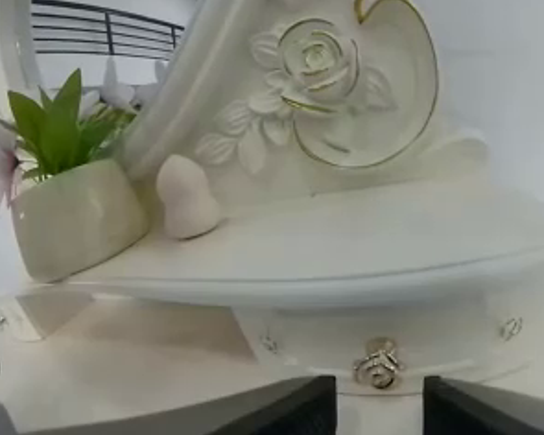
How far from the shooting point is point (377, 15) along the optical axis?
0.163 m

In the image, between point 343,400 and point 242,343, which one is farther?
point 242,343

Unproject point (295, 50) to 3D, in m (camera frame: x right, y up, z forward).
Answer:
(0.010, 0.113, 0.181)

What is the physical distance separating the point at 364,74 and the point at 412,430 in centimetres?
22.1

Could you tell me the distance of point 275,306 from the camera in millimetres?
111

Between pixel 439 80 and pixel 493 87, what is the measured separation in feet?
0.213

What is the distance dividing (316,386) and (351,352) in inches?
1.51

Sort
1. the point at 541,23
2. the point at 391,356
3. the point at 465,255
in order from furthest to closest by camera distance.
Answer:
the point at 541,23 > the point at 391,356 > the point at 465,255

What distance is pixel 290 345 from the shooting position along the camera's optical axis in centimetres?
14.1

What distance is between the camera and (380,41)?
6.70 inches

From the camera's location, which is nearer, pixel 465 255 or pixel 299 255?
pixel 465 255

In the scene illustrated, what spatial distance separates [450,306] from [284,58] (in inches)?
7.26

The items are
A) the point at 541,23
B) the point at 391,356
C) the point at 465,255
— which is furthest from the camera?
the point at 541,23

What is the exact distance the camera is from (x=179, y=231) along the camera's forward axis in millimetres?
208

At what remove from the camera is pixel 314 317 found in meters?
0.128

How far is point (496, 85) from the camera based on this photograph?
16.6 cm

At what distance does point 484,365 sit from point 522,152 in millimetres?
185

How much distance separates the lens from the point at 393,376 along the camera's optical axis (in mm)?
115

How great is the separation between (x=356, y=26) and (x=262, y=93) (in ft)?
0.281

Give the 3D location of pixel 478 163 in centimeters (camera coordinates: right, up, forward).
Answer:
(14.5, 4.4, 16.4)

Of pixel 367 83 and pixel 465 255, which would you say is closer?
pixel 465 255

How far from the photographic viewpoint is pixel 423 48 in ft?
0.508

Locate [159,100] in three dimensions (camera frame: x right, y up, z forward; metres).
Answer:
(-0.100, 0.099, 0.246)
